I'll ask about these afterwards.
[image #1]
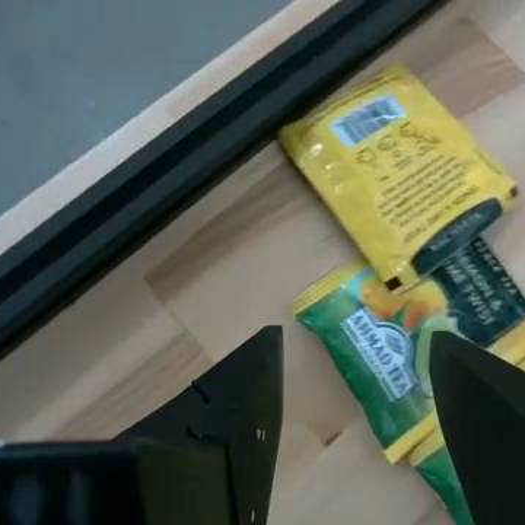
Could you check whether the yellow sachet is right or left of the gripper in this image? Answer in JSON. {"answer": "right"}
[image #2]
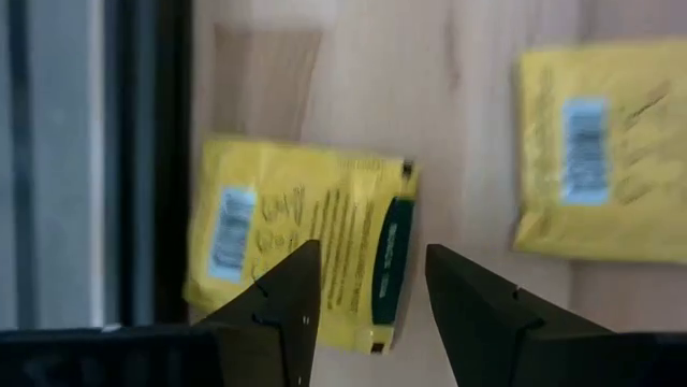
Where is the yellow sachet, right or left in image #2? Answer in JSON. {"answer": "right"}
